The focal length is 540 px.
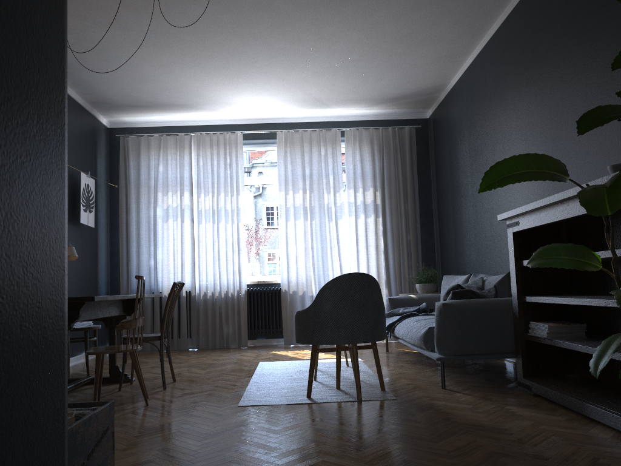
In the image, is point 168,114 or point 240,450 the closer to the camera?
point 240,450

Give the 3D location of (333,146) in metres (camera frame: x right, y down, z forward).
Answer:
(0.30, -1.24, 7.00)

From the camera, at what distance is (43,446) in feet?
4.34

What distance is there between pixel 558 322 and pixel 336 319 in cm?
138

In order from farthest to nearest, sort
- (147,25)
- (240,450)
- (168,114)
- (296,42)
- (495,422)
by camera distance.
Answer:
(168,114), (296,42), (147,25), (495,422), (240,450)

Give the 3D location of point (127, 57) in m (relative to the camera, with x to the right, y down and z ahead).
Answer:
(-1.76, -1.77, 5.18)

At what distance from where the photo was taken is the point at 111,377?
14.6ft

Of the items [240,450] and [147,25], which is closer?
[240,450]

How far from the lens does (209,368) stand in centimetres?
508

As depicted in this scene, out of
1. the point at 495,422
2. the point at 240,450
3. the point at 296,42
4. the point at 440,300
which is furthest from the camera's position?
the point at 440,300

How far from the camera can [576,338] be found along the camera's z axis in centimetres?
311

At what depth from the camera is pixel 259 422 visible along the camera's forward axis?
2958mm

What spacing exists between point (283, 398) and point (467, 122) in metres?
3.62

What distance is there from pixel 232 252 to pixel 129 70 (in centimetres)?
248

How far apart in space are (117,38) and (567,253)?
4.45 meters

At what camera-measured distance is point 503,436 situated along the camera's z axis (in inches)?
98.6

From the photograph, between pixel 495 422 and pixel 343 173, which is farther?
pixel 343 173

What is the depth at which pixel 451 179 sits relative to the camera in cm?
633

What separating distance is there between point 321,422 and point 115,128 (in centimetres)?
561

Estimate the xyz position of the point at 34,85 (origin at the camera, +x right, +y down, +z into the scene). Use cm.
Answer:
(-69, -39, 134)

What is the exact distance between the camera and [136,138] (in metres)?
6.98

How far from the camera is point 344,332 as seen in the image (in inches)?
135

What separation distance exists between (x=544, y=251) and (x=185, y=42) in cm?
420
